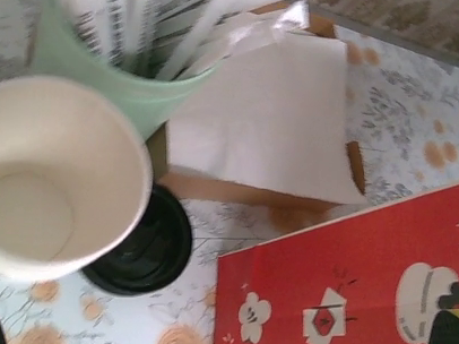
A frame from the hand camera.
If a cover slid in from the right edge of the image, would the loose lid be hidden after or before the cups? before
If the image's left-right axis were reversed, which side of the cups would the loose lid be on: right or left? left
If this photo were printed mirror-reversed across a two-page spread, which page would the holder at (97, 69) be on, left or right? right
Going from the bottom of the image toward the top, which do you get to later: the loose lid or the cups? the cups
